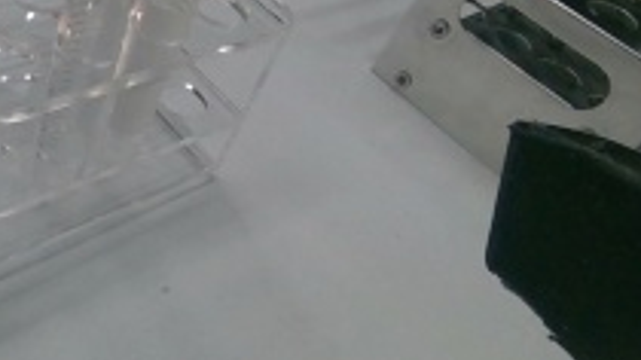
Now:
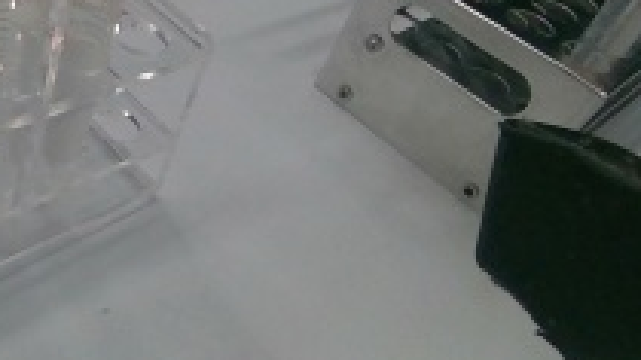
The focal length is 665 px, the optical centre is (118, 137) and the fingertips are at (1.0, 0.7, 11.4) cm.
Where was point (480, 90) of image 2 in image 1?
[551, 81]
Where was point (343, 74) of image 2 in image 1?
[403, 60]
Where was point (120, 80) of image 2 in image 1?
[200, 53]
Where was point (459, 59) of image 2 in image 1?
[528, 50]
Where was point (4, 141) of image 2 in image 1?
[75, 111]
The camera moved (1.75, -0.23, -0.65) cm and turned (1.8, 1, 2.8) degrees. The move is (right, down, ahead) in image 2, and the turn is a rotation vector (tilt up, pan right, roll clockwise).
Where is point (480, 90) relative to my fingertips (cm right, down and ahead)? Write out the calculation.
Match in image 1: (551, 81)
Lens distortion: small
Corrected for the turn = (551, 81) rotated by (-1.8, -1, -2.8) degrees = (531, 82)
Shift in x = 531 - 480 = 51 px
Pixels from centre = 531 - 118 = 413 px
Depth = (focal length × move right - pixels from centre × move ahead) / shift = (665 × 1.75 - 413 × (-0.65)) / 51 = (1163.75 - (-268.45)) / 51 = 1432.2 / 51 = 28.1 cm
Right of the camera ≈ 15.5 cm
Down from the camera ≈ -2.0 cm
From the fingertips = (right, down, depth) - fingertips = (15.5, -2.0, 28.1) - (1.0, 0.7, 11.4) = (14.5, -2.7, 16.7) cm
Is that point where the fingertips would close? no
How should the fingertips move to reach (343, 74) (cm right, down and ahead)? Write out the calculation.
Match in image 1: (403, 60)
Lens distortion: small
Corrected for the turn = (403, 60) rotated by (-1.8, -1, -2.8) degrees = (385, 68)
Shift in x = 385 - 343 = 42 px
Pixels from centre = 385 - 118 = 267 px
Depth = (focal length × move right - pixels from centre × move ahead) / shift = (665 × 1.75 - 267 × (-0.65)) / 42 = (1163.75 - (-173.55)) / 42 = 1337.3 / 42 = 31.8 cm
Right of the camera = (x - centre x) × depth / focal length = (343 - 118) × 31.8 / 665 = 10.8 cm
Down from the camera = (y - centre y) × depth / focal length = (74 - 137) × 31.8 / 665 = -3.0 cm
From the fingertips = (right, down, depth) - fingertips = (10.8, -3.0, 31.8) - (1.0, 0.7, 11.4) = (9.8, -3.7, 20.4) cm
Is that point where the fingertips would close? no
